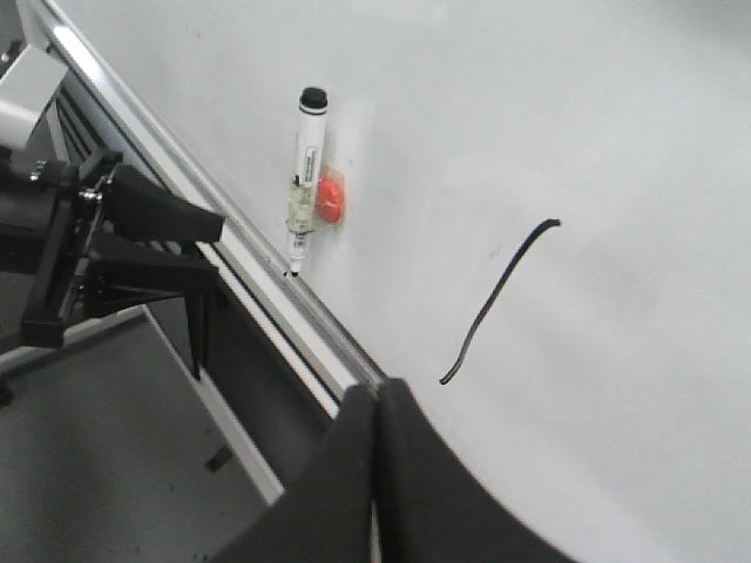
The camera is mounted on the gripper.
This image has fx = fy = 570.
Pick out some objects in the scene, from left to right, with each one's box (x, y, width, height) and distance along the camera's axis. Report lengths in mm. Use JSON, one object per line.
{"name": "white marker", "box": [287, 87, 40, 189], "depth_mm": 296}
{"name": "red object", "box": [316, 177, 29, 47], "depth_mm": 342}
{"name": "black curved strip", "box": [439, 219, 122, 166], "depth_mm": 234}

